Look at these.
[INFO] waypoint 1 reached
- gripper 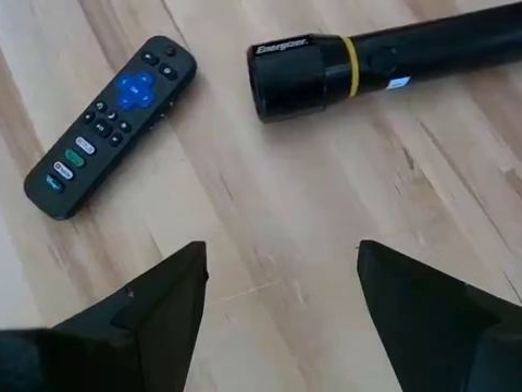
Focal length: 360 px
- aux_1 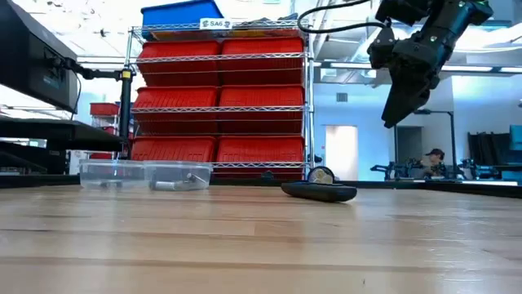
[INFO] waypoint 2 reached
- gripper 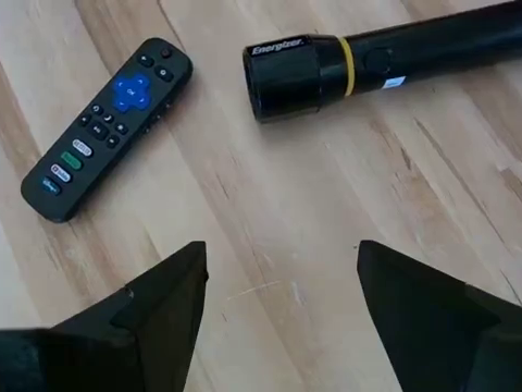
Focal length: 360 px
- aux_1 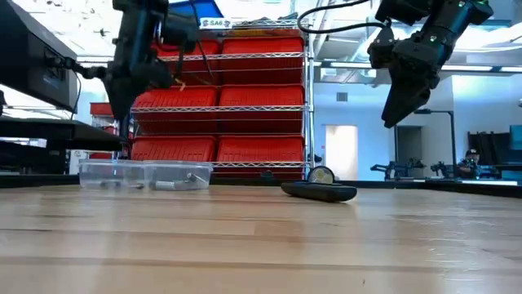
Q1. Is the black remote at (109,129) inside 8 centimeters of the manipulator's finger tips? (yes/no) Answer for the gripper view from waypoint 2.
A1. No.

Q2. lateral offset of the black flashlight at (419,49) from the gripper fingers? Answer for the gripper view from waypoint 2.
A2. It's 8.9 centimeters right.

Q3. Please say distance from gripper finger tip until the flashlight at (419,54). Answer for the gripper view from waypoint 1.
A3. Approximately 17.1 centimeters.

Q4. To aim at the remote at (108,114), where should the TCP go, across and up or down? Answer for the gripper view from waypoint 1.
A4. The move is 10.4 centimeters left and 2.6 centimeters up.

